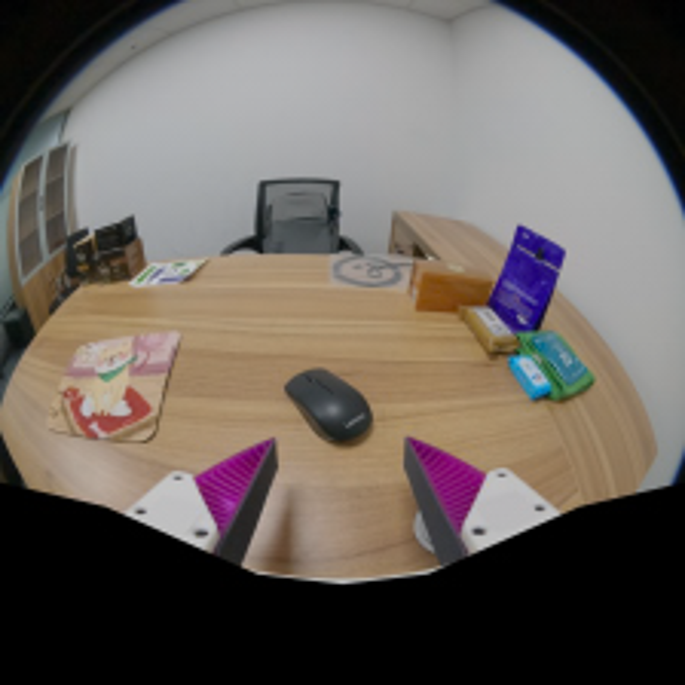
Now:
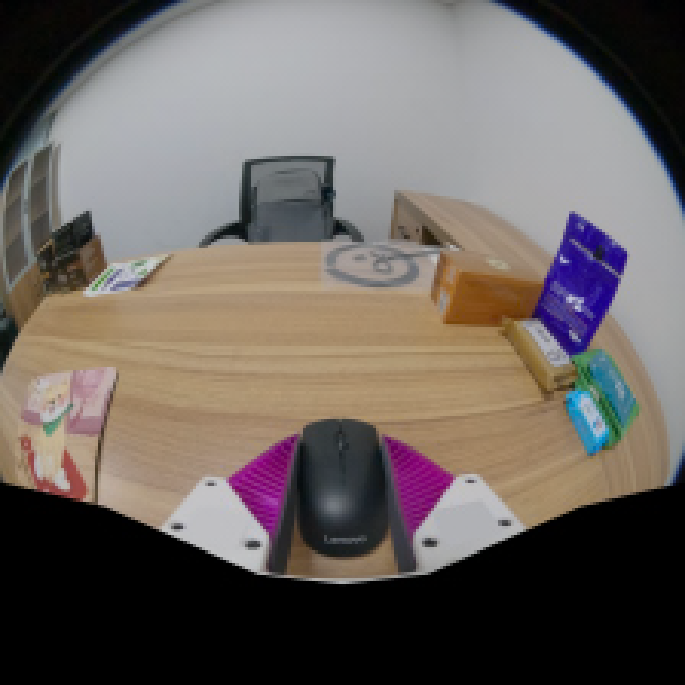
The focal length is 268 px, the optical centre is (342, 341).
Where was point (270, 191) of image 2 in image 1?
[283, 209]
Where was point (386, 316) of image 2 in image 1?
[374, 304]
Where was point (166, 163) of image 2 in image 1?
[184, 177]
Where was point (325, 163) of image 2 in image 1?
[331, 186]
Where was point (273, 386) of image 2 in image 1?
[299, 340]
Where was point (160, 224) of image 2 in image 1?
[177, 234]
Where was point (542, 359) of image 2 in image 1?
[485, 330]
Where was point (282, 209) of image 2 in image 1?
[294, 227]
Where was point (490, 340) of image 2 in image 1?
[449, 321]
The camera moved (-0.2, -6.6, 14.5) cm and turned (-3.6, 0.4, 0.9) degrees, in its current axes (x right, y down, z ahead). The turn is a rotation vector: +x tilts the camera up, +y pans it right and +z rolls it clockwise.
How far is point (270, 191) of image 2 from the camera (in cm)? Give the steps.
In image 1: (283, 209)
Lens distortion: too large to triangulate
Depth ≈ 93.8 cm
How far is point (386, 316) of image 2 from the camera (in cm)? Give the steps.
In image 1: (374, 304)
Lens distortion: small
Without the rotation = (374, 304) rotated by (3.6, -0.4, -0.9) degrees = (372, 286)
Parallax in y = 286 - 316 = -30 px
Pixels from centre = 286 - 341 = -55 px
Depth = (focal length × move down - pixels from centre × move ahead) / parallax = (268 × (-6.6) - (-55) × 14.5) / (-30) = (-1768.8 - (-797.5)) / (-30) = -971.3 / (-30) = 32.4 cm
